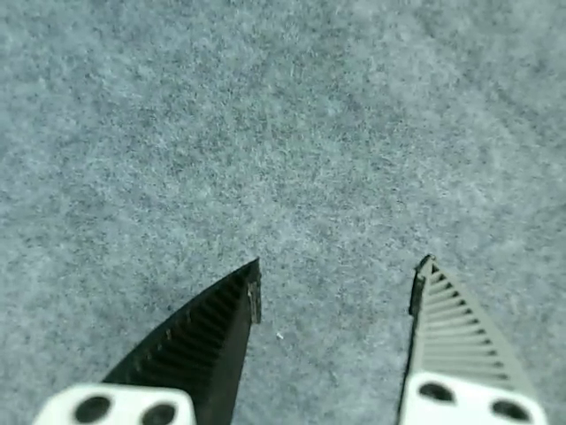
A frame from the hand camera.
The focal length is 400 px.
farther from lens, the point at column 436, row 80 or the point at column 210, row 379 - the point at column 436, row 80
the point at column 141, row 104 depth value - 14 centimeters
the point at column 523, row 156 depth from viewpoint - 14 centimeters
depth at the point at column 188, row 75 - 14 centimeters
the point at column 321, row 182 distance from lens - 15 centimeters
